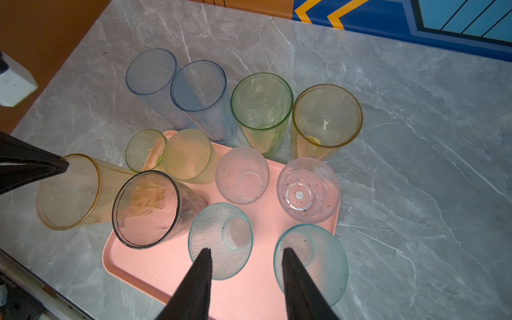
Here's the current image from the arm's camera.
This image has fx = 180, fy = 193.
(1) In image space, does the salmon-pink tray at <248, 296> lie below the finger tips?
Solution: Yep.
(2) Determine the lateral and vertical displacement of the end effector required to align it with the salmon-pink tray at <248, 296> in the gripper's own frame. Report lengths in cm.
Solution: In gripper coordinates, pointing the fingers straight at the salmon-pink tray at <248, 296> calls for a shift of 0.5 cm to the left and 23.3 cm down.
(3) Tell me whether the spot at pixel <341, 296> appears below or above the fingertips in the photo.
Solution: The spot at pixel <341, 296> appears below the fingertips in the photo.
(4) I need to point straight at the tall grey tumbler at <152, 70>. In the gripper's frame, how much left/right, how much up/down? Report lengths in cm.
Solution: Move 17.2 cm to the left and 7.3 cm up.
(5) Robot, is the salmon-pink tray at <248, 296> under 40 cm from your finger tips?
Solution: yep
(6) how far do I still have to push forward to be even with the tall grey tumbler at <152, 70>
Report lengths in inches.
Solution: 10.8 in.
